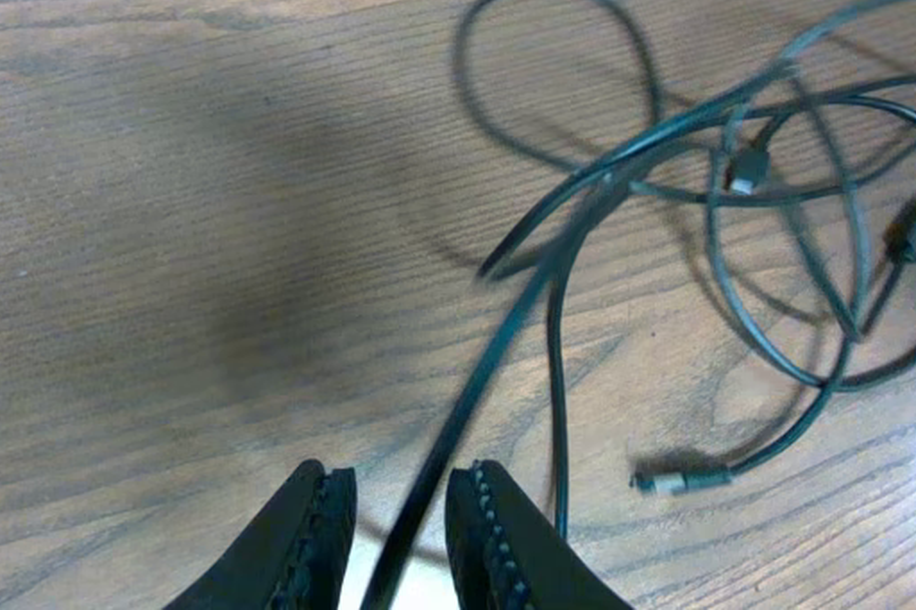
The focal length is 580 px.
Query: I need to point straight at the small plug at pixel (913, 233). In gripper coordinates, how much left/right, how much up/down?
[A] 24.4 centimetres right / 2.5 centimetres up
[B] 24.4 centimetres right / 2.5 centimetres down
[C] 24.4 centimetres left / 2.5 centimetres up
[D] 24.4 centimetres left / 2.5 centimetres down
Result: B
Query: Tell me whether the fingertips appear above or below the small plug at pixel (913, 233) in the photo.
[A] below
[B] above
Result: A
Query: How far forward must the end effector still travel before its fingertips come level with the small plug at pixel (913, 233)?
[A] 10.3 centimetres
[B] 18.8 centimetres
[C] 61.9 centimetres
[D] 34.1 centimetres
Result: B
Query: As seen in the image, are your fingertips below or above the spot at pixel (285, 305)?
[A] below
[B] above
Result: A
